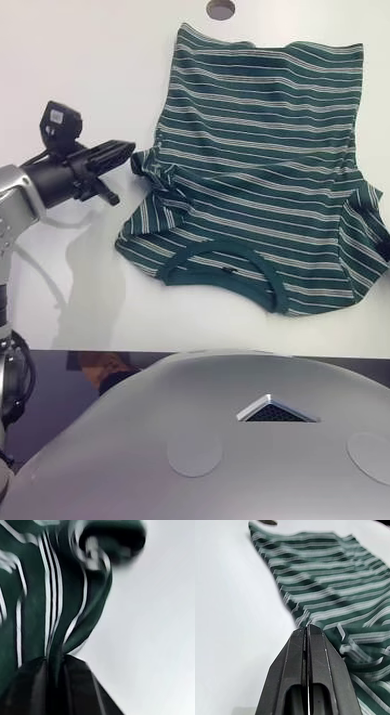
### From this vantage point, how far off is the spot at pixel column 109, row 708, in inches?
2.5

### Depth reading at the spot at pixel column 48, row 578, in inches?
5.4

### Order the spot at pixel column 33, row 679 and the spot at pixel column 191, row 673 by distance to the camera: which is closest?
spot at pixel column 33, row 679

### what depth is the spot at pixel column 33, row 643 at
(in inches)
4.6

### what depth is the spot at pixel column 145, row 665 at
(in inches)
4.8

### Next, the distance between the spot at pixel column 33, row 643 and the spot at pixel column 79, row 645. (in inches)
1.1

